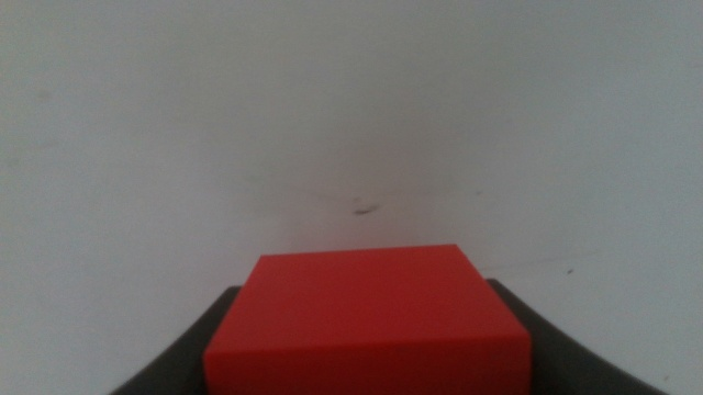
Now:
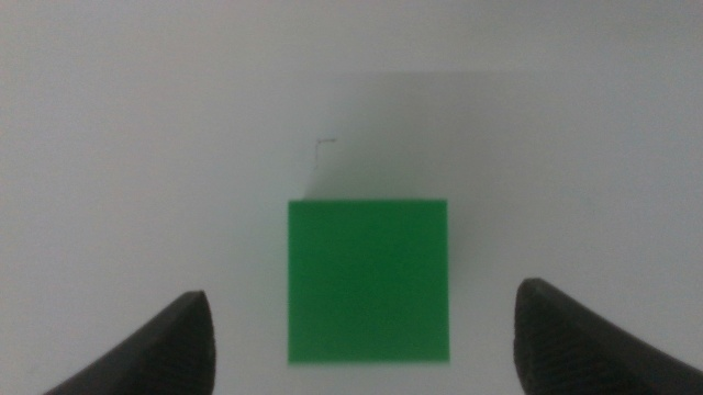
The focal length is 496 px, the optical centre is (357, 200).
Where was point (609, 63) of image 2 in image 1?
out of view
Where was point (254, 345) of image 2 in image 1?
out of view
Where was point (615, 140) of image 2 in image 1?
out of view
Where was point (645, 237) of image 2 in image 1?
out of view
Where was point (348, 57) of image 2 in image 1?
out of view
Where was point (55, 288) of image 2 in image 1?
out of view
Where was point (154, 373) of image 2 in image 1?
on the gripper
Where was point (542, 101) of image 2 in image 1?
out of view
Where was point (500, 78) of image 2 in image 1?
out of view
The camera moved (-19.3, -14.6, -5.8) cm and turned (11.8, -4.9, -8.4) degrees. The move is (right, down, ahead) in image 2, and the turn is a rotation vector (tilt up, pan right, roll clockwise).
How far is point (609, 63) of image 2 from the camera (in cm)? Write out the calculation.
In image 1: out of view, so can't triangulate
Depth by eye ~ 20.2 cm
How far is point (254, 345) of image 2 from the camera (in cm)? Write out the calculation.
In image 1: out of view, so can't triangulate
Depth by eye ~ 19.6 cm
